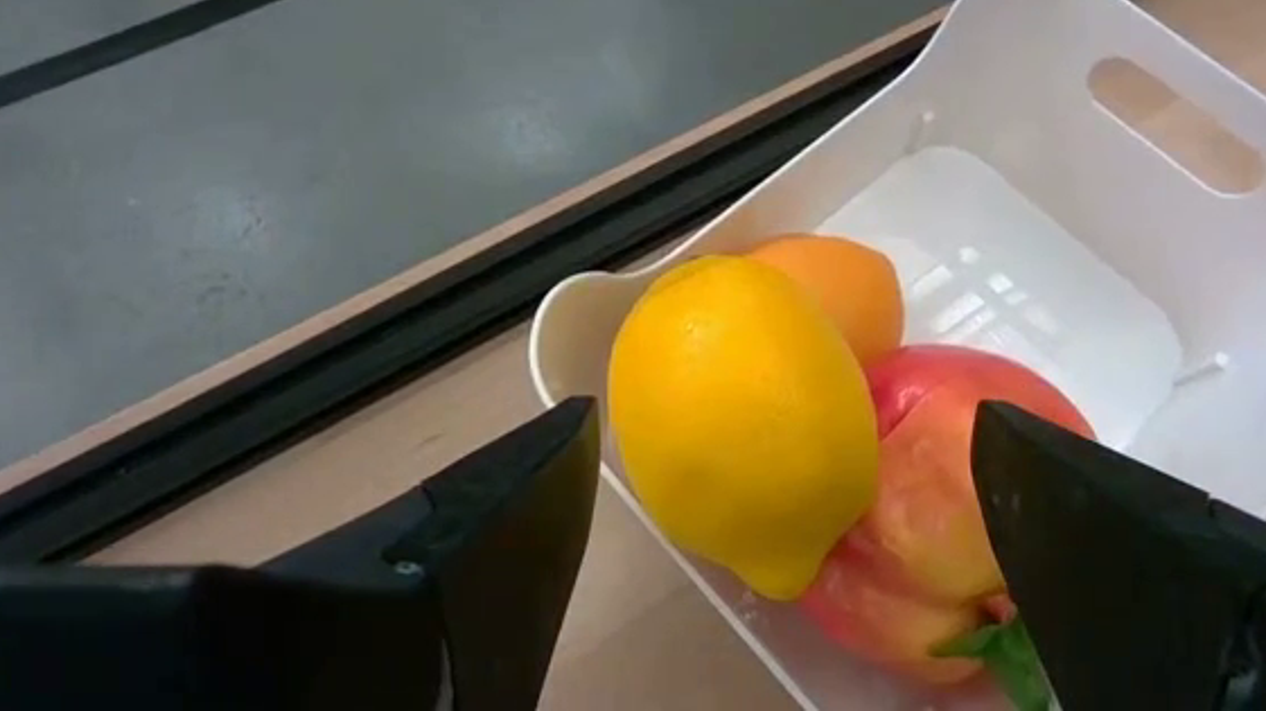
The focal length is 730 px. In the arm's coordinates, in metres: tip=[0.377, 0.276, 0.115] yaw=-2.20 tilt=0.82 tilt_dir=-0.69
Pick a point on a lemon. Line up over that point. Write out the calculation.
Lemon: pixel (739, 423)
Where the gripper would land: (752, 479)
Error right in the picture ≈ -0.002 m
Error up in the picture ≈ 0.010 m
Picture right, in the arm's axes = (cos(yaw), sin(yaw)) = (cos(-2.20), sin(-2.20)) = (-0.589, -0.808)
Picture up, in the arm's axes = (-sin(yaw), cos(yaw)) = (0.808, -0.589)
Move = error right · picture right + error up · picture up = -0.002 · (-0.589, -0.808) + 0.010 · (0.808, -0.589) = (0.009, -0.004) m
Target = tip + move = (0.377, 0.276) + (0.009, -0.004) = (0.386, 0.272) m
Distance to move = √(0.009² + (-0.004)²) = 0.010 m
Lined up to begin with (within 0.02 m)? 0.010 < 0.02, so yes
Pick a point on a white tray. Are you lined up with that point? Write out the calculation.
White tray: pixel (1240, 238)
Where the gripper would land: (752, 479)
Error right in the picture ≈ 0.158 m
Error up in the picture ≈ 0.088 m
Picture right, in the arm's axes = (cos(yaw), sin(yaw)) = (cos(-2.20), sin(-2.20)) = (-0.589, -0.808)
Picture up, in the arm's axes = (-sin(yaw), cos(yaw)) = (0.808, -0.589)
Move = error right · picture right + error up · picture up = 0.158 · (-0.589, -0.808) + 0.088 · (0.808, -0.589) = (-0.022, -0.179) m
Target = tip + move = (0.377, 0.276) + (-0.022, -0.179) = (0.355, 0.097) m
Distance to move = √((-0.022)² + (-0.179)²) = 0.180 m
Lined up (within 0.02 m)? 0.180 ≥ 0.02, so no
